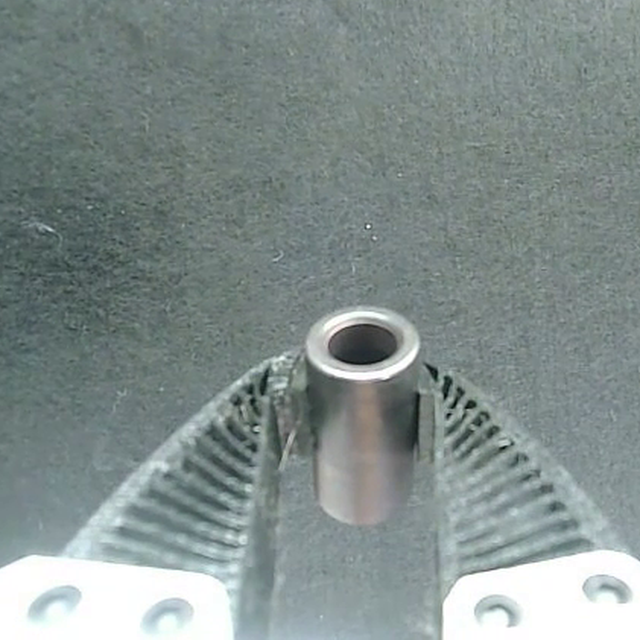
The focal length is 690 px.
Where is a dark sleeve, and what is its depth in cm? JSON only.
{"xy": [361, 443], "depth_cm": 11.9}
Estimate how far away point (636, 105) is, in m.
0.265
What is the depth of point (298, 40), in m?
0.226
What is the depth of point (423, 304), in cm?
22.9
